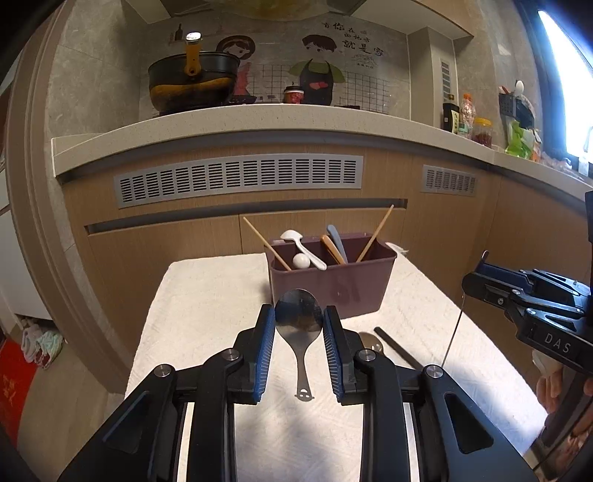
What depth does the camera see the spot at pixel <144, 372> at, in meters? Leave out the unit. 0.226
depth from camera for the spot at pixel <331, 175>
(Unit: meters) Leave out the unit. 0.498
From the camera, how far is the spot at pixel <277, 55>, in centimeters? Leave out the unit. 75.1
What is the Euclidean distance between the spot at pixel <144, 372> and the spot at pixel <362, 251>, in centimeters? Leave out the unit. 39.1
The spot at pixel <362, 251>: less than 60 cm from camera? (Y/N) Y
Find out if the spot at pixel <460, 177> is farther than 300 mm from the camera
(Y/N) Y
